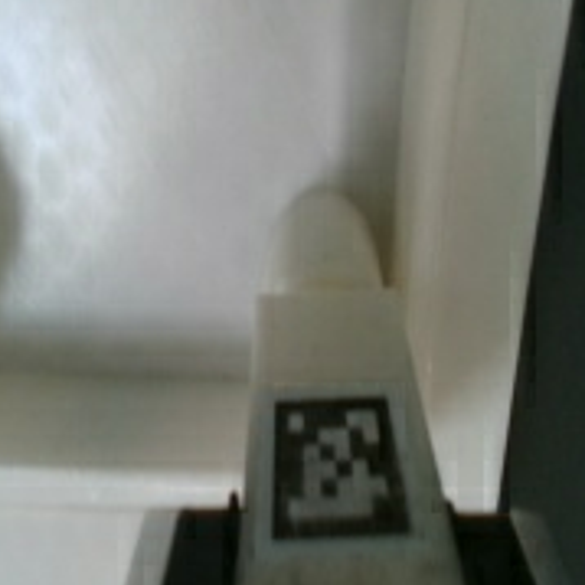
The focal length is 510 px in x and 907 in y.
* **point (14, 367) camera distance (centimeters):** 15
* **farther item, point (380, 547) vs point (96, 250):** point (96, 250)
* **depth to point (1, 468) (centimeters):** 13
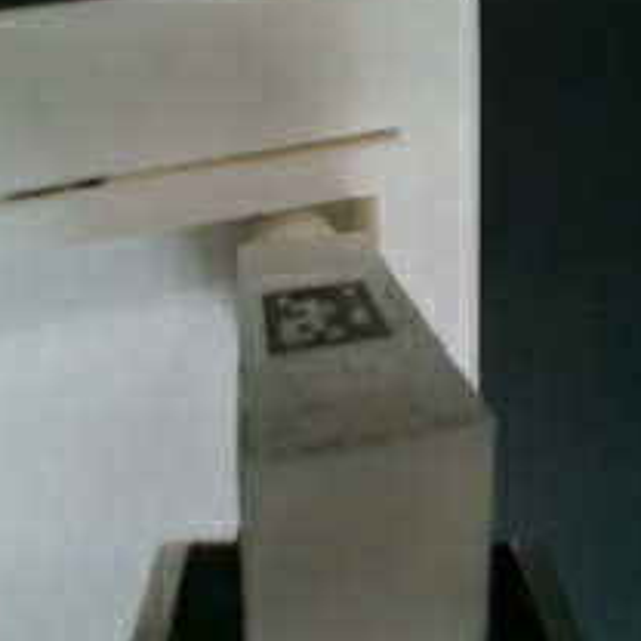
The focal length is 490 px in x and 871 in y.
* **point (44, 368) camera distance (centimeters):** 13
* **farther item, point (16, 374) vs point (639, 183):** point (639, 183)
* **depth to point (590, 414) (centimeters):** 17
